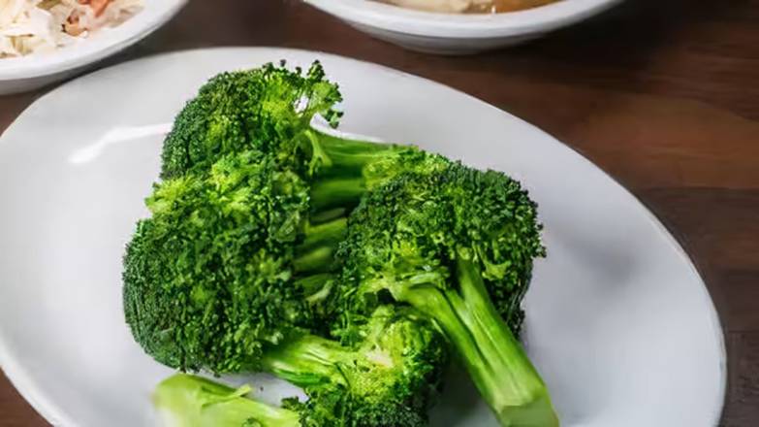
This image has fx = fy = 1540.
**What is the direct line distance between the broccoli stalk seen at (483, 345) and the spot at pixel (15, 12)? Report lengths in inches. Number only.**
10.6

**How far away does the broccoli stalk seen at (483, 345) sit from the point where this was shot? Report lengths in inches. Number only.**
18.6

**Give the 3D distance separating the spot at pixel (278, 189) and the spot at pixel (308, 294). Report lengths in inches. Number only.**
1.4

